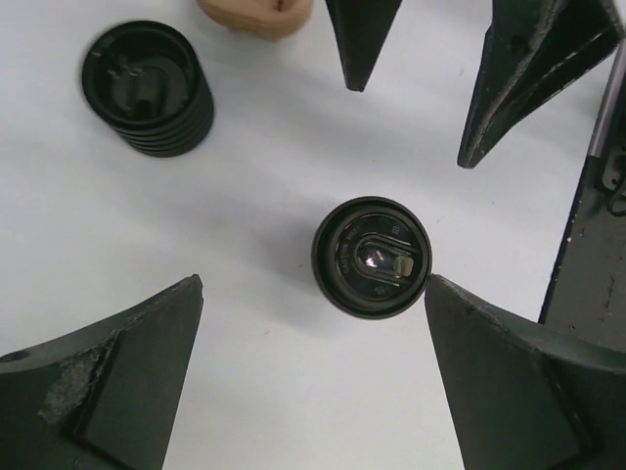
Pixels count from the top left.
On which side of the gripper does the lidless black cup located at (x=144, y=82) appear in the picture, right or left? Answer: Left
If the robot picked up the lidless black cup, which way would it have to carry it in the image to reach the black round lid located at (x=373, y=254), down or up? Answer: Down
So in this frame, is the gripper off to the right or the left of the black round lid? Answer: Left
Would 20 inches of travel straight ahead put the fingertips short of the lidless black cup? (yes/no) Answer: No
